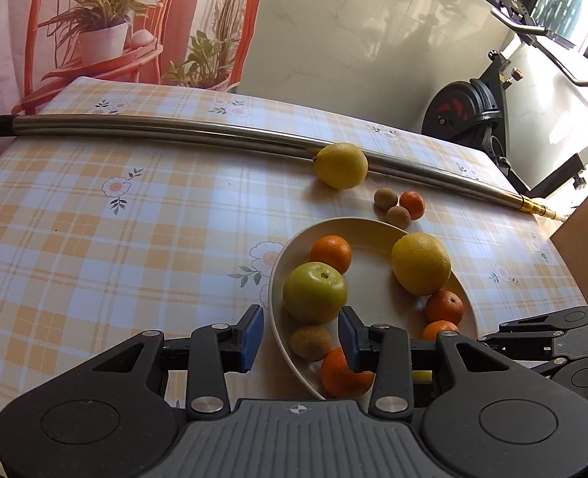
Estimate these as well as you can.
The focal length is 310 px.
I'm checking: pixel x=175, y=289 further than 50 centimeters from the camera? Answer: no
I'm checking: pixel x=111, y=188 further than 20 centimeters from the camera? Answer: yes
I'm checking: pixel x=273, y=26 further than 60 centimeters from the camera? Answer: yes
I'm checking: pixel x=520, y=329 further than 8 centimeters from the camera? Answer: yes
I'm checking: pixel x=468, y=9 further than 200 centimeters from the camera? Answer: no
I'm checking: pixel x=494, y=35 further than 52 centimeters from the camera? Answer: yes
